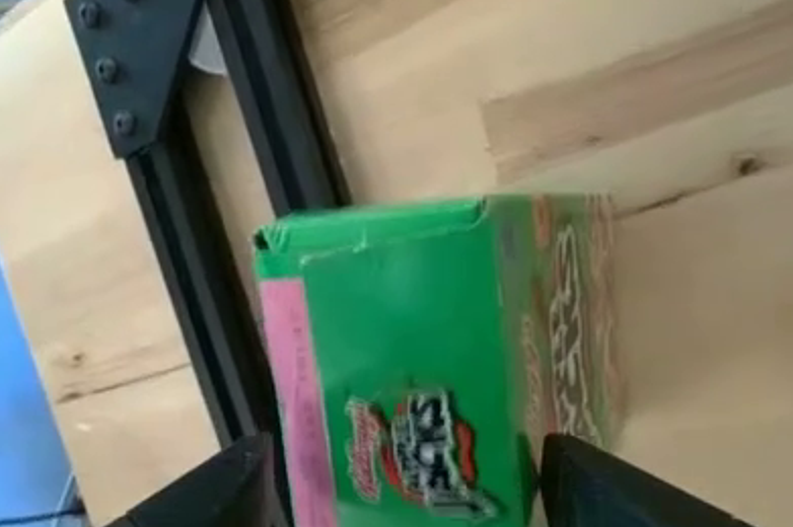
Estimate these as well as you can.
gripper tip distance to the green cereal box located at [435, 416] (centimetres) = 1.4
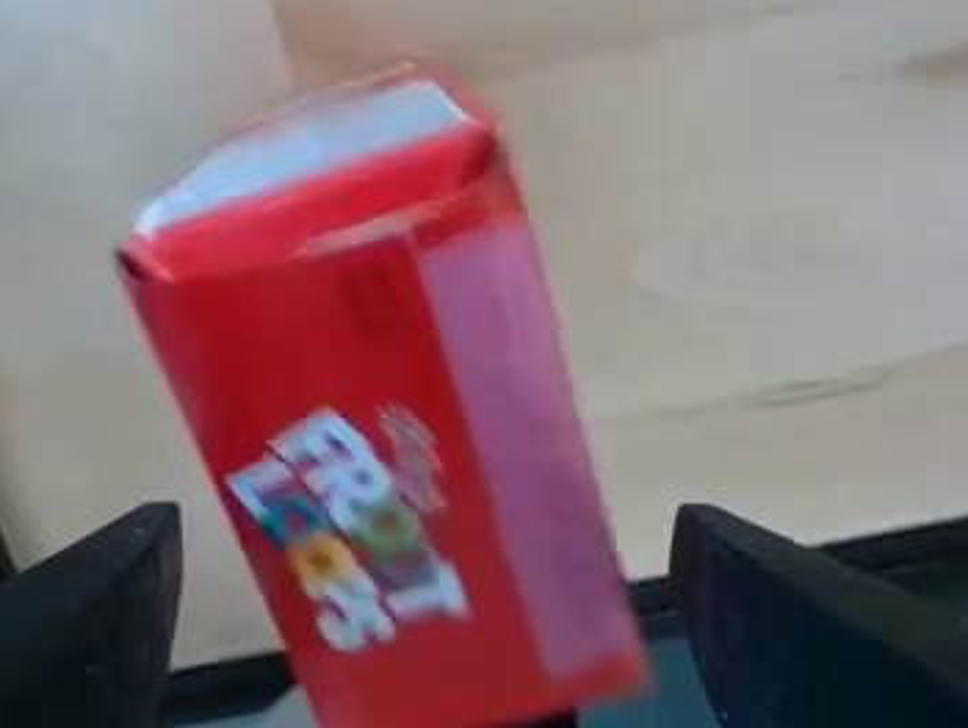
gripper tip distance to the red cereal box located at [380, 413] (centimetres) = 2.1
